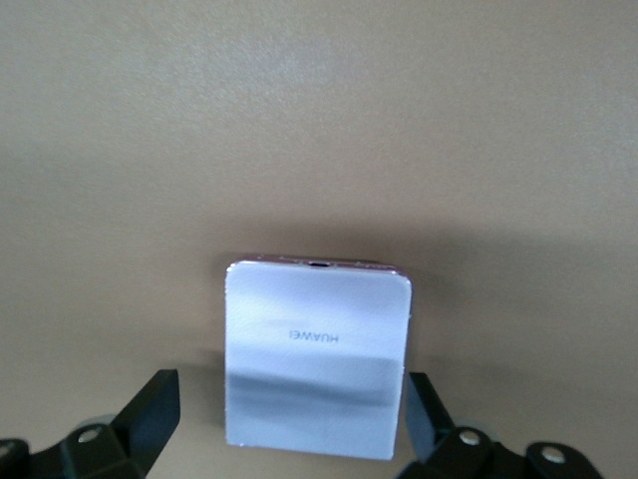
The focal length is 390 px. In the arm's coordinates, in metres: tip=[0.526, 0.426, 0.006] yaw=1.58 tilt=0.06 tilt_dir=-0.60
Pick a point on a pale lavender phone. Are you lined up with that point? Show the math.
Pale lavender phone: pixel (317, 359)
Going straight down, the gripper lands at: (295, 381)
Gap right in the image ≈ 0.009 m
Gap up in the image ≈ 0.015 m
Image right, in the arm's axes = (cos(yaw), sin(yaw)) = (cos(1.58), sin(1.58)) = (-0.009, 1.000)
Image up, in the arm's axes = (-sin(yaw), cos(yaw)) = (-1.000, -0.009)
Move = gap right * image right + gap up * image up = 0.009 * (-0.009, 1.000) + 0.015 * (-1.000, -0.009) = (-0.015, 0.009) m
Goal = tip + move = (0.526, 0.426) + (-0.015, 0.009) = (0.511, 0.435) m
Distance to move = sqrt((-0.015)^2 + 0.009^2) = 0.017 m
Lined up (within 0.02 m)? 0.017 < 0.02, so yes
